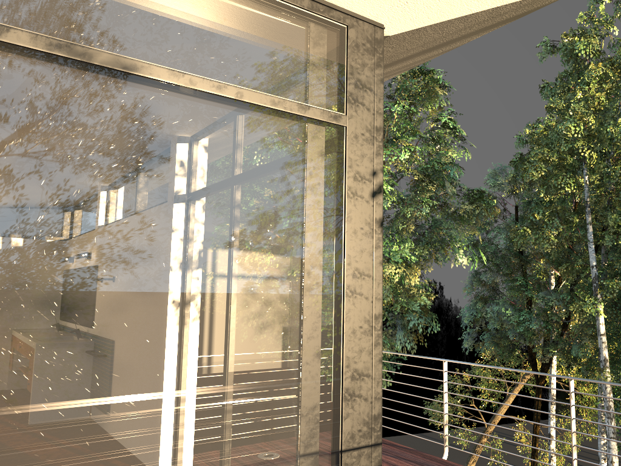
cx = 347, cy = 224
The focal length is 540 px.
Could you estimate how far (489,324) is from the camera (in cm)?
1848

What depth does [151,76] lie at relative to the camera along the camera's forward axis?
1760 mm

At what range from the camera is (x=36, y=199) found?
1533 millimetres

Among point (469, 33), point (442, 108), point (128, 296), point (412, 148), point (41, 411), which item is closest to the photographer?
point (41, 411)

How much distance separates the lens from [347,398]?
6.92 ft

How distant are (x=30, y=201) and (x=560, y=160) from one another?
13418 mm

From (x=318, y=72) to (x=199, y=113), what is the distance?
0.56 metres

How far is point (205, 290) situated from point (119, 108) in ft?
2.12

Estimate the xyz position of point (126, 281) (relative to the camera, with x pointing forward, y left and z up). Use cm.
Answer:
(166, 69, -17)

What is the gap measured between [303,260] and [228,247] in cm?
31

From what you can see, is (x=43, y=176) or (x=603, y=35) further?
(x=603, y=35)

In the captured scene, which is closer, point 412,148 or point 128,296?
point 128,296

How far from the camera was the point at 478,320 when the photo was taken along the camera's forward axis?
16845 mm

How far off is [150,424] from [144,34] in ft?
4.11

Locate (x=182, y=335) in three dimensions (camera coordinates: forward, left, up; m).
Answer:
(1.75, 0.54, -0.36)

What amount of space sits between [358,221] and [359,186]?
5.8 inches

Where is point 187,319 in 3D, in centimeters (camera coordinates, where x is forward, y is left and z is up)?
(176, 53, -31)

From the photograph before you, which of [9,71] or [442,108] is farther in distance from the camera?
[442,108]

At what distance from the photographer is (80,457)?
1.54m

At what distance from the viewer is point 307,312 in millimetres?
2045

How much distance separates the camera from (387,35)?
253 centimetres

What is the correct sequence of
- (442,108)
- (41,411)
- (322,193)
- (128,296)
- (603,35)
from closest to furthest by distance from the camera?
1. (41,411)
2. (128,296)
3. (322,193)
4. (442,108)
5. (603,35)

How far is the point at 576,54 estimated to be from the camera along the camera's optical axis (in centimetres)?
1455
